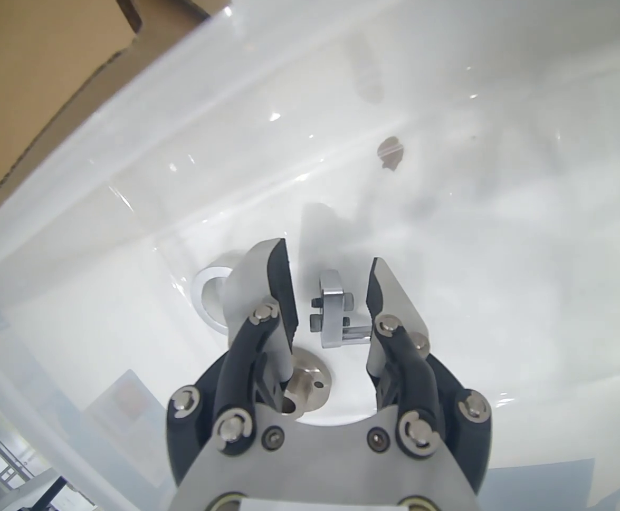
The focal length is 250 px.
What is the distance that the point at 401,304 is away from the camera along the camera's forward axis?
100mm

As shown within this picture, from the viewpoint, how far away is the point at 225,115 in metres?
0.12

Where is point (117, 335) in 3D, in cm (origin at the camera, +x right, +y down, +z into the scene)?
(-16.3, 6.8, 20.9)

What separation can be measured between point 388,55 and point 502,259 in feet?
0.33

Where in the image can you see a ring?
[207, 293]

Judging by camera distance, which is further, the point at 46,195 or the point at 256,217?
the point at 46,195

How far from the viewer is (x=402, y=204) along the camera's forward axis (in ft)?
0.38

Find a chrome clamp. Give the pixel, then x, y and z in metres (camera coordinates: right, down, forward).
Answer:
[333, 308], at (0.011, 0.025, 0.117)

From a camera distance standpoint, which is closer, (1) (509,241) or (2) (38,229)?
(1) (509,241)

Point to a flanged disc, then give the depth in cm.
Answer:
(310, 380), 16.2 cm

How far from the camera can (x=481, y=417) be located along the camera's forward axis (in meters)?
0.07

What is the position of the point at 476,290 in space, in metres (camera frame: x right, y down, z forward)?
(0.083, 0.017, 0.122)

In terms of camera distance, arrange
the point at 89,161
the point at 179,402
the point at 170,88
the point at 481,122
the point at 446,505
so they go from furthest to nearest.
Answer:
the point at 89,161 > the point at 170,88 > the point at 481,122 > the point at 179,402 > the point at 446,505

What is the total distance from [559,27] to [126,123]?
7.74 inches

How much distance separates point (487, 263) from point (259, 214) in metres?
0.12

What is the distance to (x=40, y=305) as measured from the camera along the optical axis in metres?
0.22

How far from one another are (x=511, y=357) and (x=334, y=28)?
181 mm

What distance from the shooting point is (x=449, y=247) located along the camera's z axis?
0.12 meters

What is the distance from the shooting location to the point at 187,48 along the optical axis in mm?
113

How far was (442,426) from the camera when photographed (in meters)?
0.06
